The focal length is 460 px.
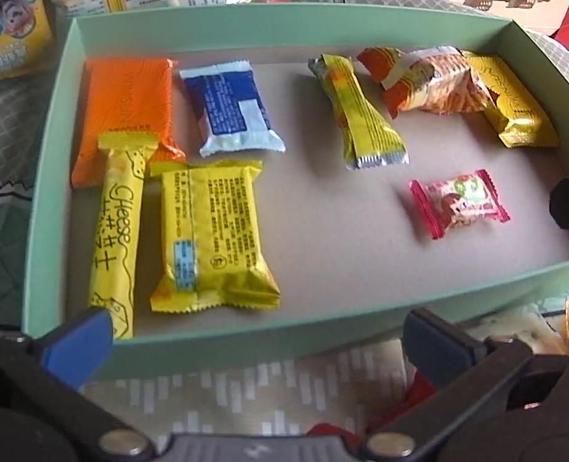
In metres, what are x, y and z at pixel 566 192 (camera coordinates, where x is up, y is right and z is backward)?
(0.014, 0.121, -0.169)

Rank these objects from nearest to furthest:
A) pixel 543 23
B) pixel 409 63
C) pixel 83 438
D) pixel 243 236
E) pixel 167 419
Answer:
pixel 83 438, pixel 167 419, pixel 243 236, pixel 409 63, pixel 543 23

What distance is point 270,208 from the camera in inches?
10.74

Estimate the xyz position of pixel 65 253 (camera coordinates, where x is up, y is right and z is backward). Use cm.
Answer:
(-1.4, -12.0, -23.1)

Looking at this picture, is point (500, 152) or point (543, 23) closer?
point (500, 152)

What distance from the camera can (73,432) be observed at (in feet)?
0.20

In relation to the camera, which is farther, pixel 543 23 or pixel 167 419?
pixel 543 23

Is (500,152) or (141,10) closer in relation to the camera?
(141,10)

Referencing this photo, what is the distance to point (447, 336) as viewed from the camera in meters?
0.11

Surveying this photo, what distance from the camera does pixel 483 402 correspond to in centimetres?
7.4

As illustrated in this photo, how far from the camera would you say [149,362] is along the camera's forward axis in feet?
0.62

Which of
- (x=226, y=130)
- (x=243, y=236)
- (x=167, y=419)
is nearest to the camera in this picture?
(x=167, y=419)

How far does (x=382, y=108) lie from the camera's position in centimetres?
33.5

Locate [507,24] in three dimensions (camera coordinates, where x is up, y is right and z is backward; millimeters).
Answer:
(188, 211, -358)

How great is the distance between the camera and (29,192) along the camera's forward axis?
0.25 m

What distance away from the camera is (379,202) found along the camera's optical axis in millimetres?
286

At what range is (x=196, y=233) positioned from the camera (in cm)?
23.4

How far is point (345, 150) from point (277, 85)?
91mm

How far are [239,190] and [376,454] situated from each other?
0.20 m

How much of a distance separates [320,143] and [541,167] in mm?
185

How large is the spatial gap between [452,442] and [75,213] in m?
0.25

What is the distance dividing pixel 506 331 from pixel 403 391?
0.222 feet

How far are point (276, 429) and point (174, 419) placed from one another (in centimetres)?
4.9
